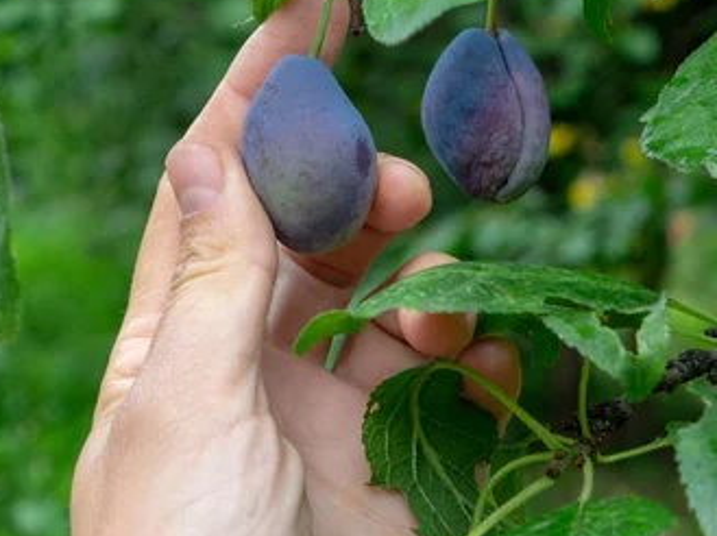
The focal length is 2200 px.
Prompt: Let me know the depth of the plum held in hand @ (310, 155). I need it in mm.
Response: Approximately 502 millimetres.

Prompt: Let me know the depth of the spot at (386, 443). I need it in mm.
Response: Approximately 538 millimetres.

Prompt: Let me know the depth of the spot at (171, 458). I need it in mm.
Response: Approximately 562 millimetres.

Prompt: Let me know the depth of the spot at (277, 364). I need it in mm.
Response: Approximately 655 millimetres.

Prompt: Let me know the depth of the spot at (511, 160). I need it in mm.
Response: Approximately 520 millimetres.

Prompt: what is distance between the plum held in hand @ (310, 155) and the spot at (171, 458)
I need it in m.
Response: Around 0.10 metres.

